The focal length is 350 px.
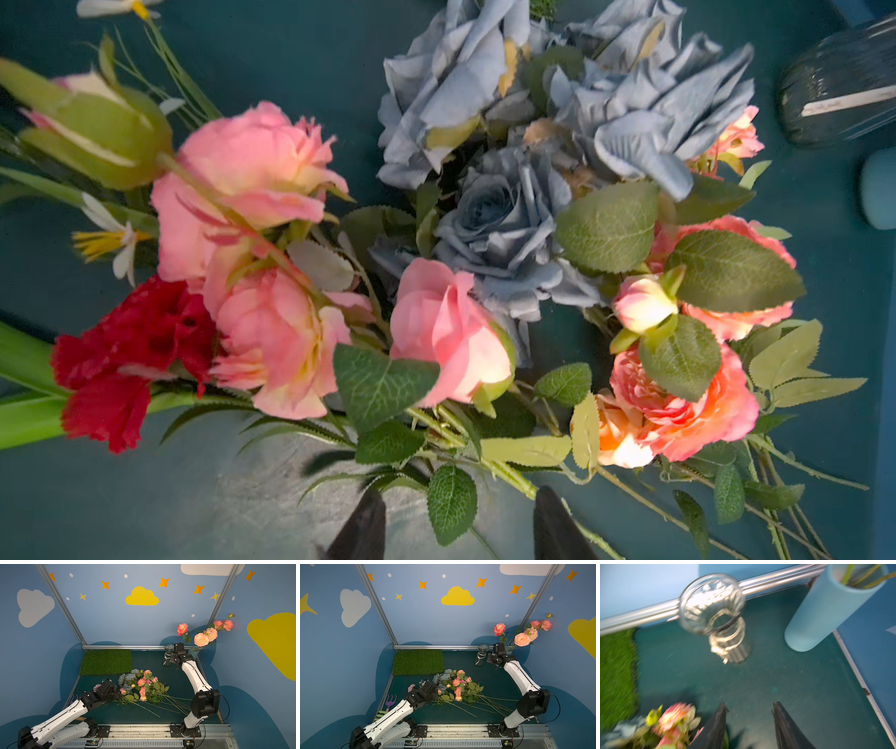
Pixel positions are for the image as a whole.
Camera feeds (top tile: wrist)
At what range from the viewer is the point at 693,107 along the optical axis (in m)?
0.139

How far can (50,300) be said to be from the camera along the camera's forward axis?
0.151 metres

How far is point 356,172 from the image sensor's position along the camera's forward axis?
201mm

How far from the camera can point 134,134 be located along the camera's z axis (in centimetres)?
10.3

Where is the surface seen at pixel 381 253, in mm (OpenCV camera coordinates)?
(-33, -11, 176)

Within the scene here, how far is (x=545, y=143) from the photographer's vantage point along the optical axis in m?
0.159

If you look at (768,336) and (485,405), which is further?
(768,336)

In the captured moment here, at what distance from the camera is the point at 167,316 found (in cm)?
12.4

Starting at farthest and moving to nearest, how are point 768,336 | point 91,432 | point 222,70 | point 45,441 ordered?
point 768,336
point 222,70
point 45,441
point 91,432

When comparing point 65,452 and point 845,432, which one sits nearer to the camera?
point 65,452

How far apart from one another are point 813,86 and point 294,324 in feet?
1.668

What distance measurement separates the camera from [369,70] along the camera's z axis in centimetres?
20.7

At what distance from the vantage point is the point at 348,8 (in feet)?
0.669

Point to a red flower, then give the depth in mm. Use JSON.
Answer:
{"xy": [127, 351], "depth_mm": 114}

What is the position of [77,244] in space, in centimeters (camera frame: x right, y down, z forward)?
(-14.7, -1.3, 14.4)

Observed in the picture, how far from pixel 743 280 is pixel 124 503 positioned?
0.939 feet

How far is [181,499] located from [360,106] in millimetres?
207

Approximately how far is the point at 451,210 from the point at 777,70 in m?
0.434
